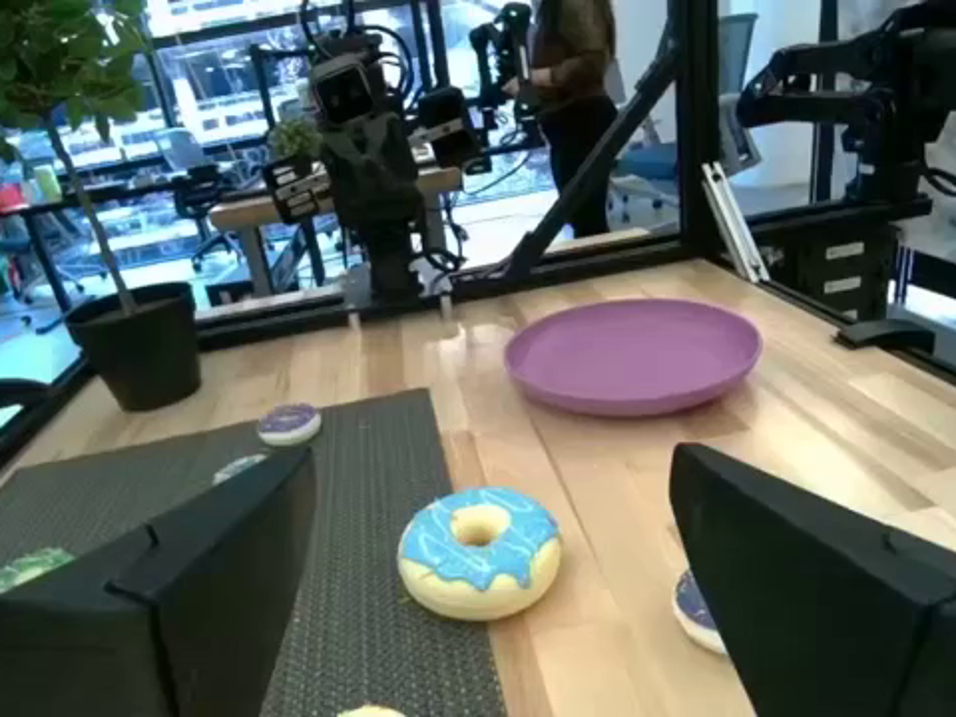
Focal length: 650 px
The gripper's remaining advance to be level with the teal-iced donut seen at (478,552) is 6.4 inches.
For the fingers to point right at the teal-iced donut seen at (478,552), the wrist-cam view says move down.
